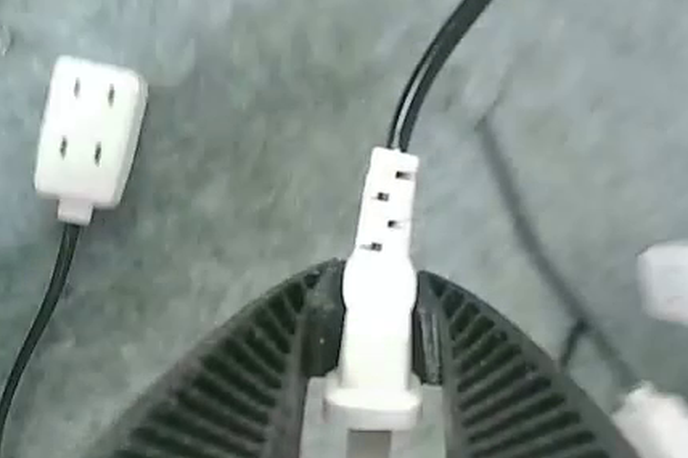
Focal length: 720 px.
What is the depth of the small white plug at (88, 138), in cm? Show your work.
Physical span ≈ 6.0 cm
Edges: (70, 223), (104, 64)
Span in the image = √((104 − 70)² + (223 − 64)²) = 163 px
Distance = focal length × physical span ÷ span in the image = 720 × 6.0 ÷ 163 = 26.5 cm
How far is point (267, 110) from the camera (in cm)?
29.9
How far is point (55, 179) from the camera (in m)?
0.262
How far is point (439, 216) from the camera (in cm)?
31.2
